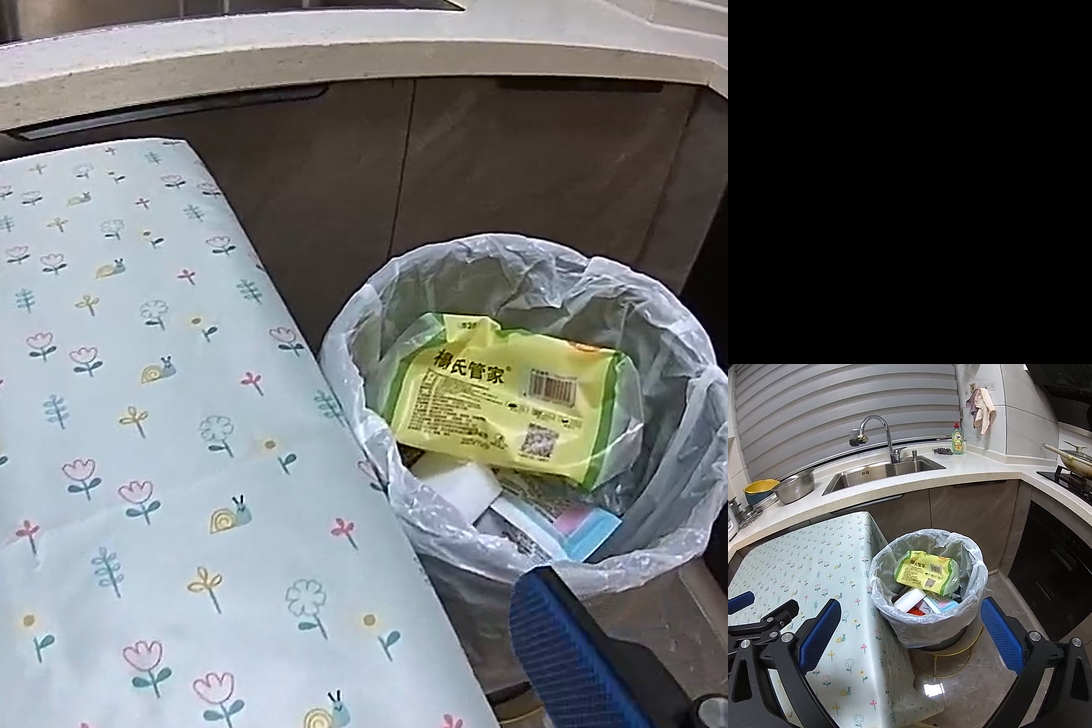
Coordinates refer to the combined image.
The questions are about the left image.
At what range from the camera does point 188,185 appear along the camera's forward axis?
48.2 centimetres

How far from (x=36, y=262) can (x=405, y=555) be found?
297 millimetres

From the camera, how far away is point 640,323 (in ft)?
1.424

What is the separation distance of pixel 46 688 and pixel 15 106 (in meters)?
0.461

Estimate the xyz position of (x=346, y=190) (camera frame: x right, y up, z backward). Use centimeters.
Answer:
(-1.5, 18.8, -71.5)

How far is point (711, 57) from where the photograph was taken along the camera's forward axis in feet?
2.723

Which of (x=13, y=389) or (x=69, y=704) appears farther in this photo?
(x=13, y=389)

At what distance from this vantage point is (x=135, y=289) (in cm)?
38.6

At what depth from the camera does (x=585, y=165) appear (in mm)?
866

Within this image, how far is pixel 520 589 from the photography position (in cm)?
11.2

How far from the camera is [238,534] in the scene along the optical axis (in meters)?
0.278

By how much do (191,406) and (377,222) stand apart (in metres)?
0.488

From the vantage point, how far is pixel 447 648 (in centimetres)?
25.5

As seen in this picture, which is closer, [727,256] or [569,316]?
[569,316]

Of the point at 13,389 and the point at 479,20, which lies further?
the point at 479,20

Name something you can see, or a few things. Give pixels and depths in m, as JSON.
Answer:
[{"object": "bin", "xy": [492, 282], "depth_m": 0.466}]

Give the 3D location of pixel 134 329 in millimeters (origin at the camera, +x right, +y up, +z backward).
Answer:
(-128, 20, -362)

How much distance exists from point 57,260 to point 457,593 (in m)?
0.315
